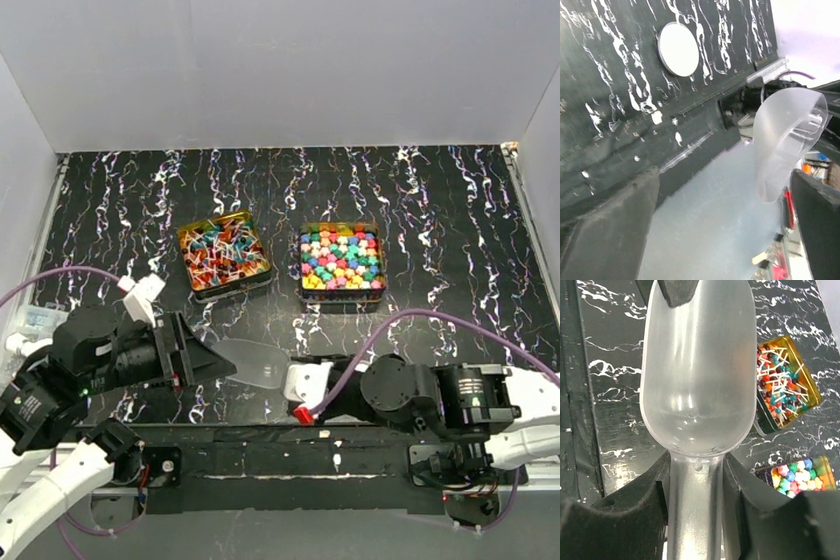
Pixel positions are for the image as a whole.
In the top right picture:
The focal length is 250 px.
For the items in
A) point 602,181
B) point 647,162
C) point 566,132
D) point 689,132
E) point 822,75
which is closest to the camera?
point 566,132

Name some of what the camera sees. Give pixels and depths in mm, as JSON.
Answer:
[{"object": "round white lid", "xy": [679, 41], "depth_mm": 442}]

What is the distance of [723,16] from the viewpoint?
53.6 centimetres

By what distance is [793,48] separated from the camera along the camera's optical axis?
2.472ft

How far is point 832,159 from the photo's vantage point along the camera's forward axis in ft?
0.70

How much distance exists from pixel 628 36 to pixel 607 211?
34.4 cm

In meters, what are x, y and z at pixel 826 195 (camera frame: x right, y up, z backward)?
(0.050, -0.022, -0.094)

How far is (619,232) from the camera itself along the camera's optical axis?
0.323ft

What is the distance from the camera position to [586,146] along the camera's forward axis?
346 millimetres

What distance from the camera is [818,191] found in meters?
0.10

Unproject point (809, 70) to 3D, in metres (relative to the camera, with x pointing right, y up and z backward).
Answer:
(0.342, 0.218, -0.753)

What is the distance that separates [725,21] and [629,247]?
537 millimetres

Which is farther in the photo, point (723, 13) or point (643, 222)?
point (723, 13)

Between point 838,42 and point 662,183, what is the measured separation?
0.61 metres

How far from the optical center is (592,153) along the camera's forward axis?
0.35m

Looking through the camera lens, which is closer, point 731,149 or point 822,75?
point 731,149

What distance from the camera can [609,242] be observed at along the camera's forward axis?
9.1cm
